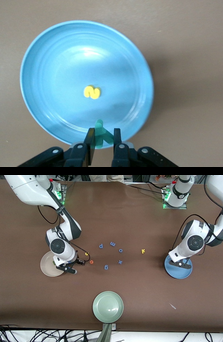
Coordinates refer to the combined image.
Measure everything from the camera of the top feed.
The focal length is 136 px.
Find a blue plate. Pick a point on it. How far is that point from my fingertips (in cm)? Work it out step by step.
Where the fingertips would meet: pixel (104, 136), depth ≈ 16.4 cm
Blue plate: pixel (45, 52), depth ≈ 19.8 cm
Ahead = object depth - fingertip depth = 19.8 - 16.4 = 3.4 cm
Right of the fingertips ≈ -8.9 cm
Down from the fingertips ≈ -11.0 cm
Total distance = √(ahead² + right² + down²) = √(3.4² + (-8.9)² + (-11.0)²) = 14.6 cm
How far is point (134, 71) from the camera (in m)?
0.193
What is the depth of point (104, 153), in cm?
25.6
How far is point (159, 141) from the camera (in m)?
0.236
